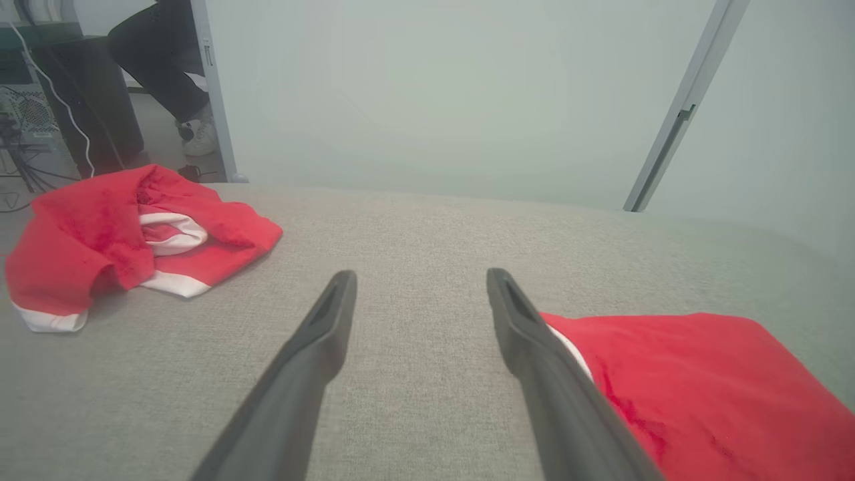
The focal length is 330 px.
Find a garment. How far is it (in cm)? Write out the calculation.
Pixel: (135, 228)
Opposite edges: (119, 172), (153, 288)
Size in the image = sqrt((153 - 119)^2 + (288 - 172)^2) = 121 px
Real size: about 10.1 cm
Distance = focal length * real size / size in the image = 330 * 10.1 / 121 = 27.5 cm
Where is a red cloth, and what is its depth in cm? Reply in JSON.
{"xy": [731, 416], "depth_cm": 19.2}
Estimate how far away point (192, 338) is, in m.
0.23
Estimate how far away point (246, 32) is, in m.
0.61
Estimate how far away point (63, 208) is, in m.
0.24
